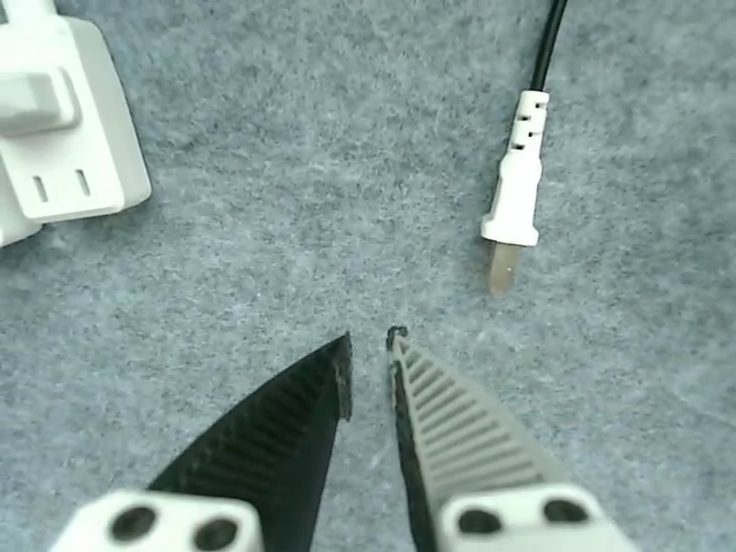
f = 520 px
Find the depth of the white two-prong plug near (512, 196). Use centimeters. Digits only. 13.2
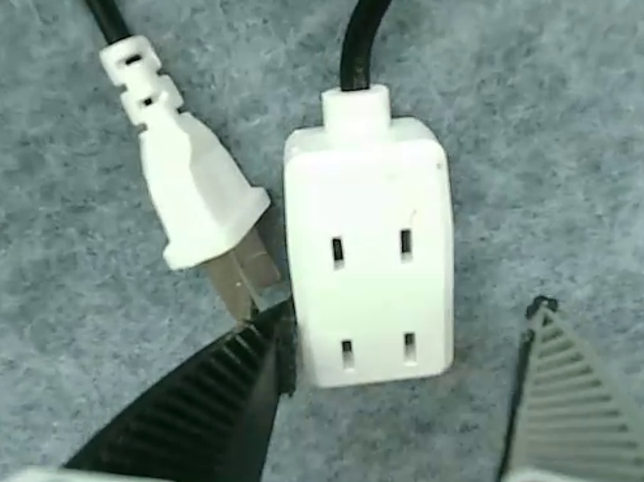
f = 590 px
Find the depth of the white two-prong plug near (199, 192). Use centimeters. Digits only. 9.9
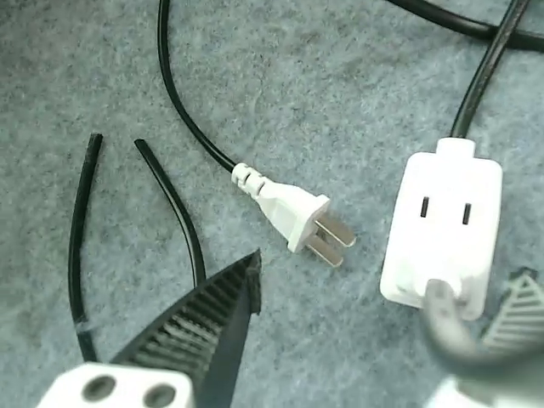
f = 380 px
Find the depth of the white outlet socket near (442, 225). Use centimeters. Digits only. 11.8
